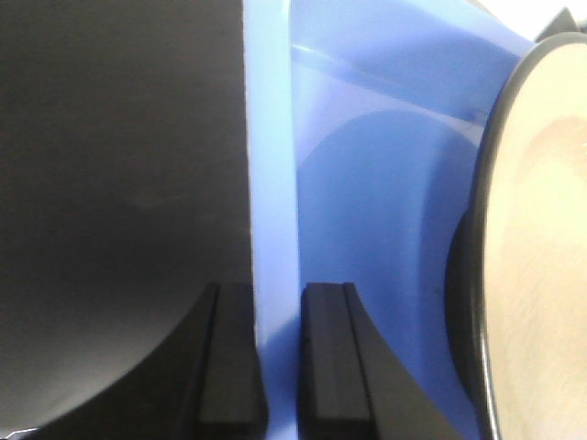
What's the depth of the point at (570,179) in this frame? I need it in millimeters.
211 mm
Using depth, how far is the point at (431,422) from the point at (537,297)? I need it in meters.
0.158 m
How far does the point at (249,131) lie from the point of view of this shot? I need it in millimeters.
114 mm
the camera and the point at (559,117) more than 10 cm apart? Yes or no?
Yes
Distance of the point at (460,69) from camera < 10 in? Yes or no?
Yes
